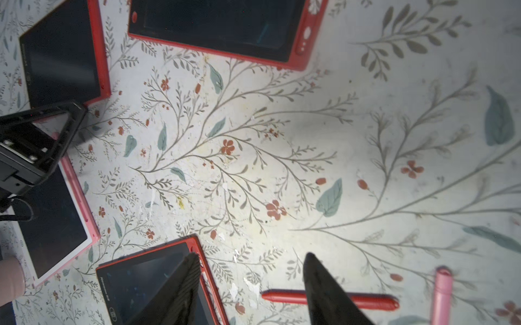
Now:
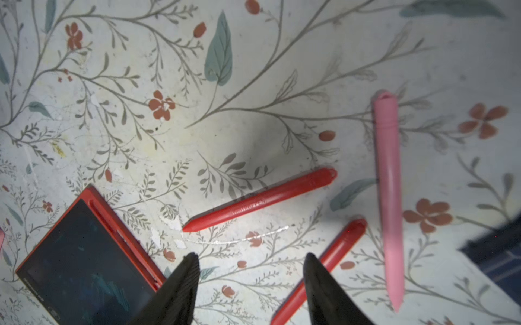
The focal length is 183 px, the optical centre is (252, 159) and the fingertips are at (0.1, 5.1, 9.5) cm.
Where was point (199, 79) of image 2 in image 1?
[310, 207]
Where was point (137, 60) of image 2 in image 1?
[268, 178]
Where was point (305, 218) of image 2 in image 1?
out of view
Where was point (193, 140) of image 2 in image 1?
[292, 240]
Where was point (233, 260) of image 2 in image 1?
out of view
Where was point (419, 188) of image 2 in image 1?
out of view
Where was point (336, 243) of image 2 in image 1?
out of view
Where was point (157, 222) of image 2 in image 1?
[239, 281]
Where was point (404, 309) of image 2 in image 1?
out of view
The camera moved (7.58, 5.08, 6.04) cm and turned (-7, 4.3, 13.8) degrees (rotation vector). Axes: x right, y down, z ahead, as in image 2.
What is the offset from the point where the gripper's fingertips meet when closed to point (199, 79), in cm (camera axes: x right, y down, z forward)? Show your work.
Match in image 1: (310, 207)
Lens distortion: small
With the camera's turn undone = (310, 207) rotated by (7, -4.3, -13.8) degrees = (301, 170)
Shift in x = 301 - 199 = 102 px
Pixels from centre = 301 - 252 = 49 px
Depth = (focal length * move right - pixels from centre * move ahead) / shift = (183 * 7.58 - 49 * 6.04) / 102 = (1387.14 - 295.96) / 102 = 1091.18 / 102 = 10.7 cm
Right of the camera ≈ -3.1 cm
Down from the camera ≈ -4.4 cm
Offset = (right, down, depth) - fingertips = (-3.1, -4.4, 10.7) - (0.1, 5.1, 9.5) = (-3.2, -9.5, 1.2) cm
Between the fingers? no
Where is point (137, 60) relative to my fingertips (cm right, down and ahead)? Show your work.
Match in image 1: (268, 178)
Lens distortion: small
With the camera's turn undone = (268, 178) rotated by (7, -4.3, -13.8) degrees = (256, 153)
Shift in x = 256 - 137 = 119 px
Pixels from centre = 256 - 252 = 4 px
Depth = (focal length * move right - pixels from centre * move ahead) / shift = (183 * 7.58 - 4 * 6.04) / 119 = (1387.14 - 24.16) / 119 = 1362.98 / 119 = 11.5 cm
Right of the camera ≈ -7.2 cm
Down from the camera ≈ -5.8 cm
Offset = (right, down, depth) - fingertips = (-7.2, -5.8, 11.5) - (0.1, 5.1, 9.5) = (-7.3, -10.9, 2.0) cm
Between the fingers? no
